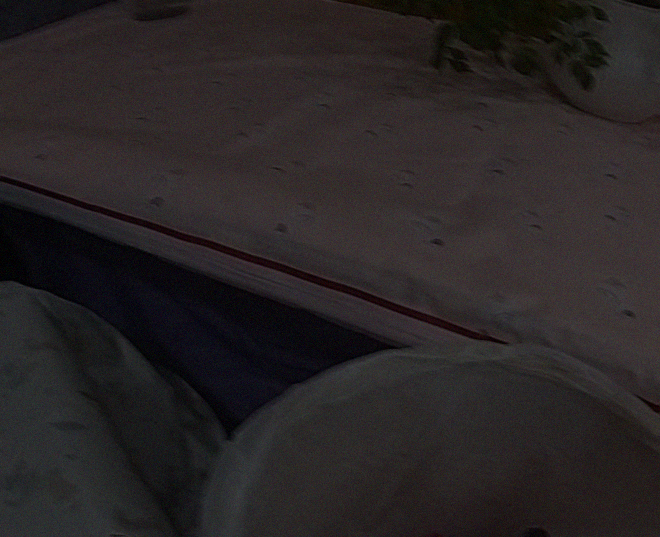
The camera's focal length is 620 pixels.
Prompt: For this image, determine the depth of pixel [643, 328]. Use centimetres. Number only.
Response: 32.4

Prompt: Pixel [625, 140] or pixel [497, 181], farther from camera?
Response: pixel [625, 140]

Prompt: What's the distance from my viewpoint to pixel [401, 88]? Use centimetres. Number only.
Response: 63.6

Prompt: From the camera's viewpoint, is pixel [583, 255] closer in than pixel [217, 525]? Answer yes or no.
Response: No

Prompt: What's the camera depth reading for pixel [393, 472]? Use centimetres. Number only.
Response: 36.6

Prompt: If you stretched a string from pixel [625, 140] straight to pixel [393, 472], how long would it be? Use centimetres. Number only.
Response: 42.1

